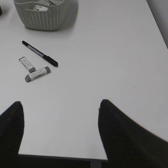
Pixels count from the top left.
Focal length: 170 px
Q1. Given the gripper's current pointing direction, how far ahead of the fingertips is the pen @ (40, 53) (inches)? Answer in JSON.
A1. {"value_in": 13.8}

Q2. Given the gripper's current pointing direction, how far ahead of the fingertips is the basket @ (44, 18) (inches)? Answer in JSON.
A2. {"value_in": 16.2}

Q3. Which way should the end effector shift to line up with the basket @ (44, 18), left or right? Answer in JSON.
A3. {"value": "left"}

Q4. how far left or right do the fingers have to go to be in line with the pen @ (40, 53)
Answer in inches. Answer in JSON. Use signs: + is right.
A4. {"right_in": -2.0}

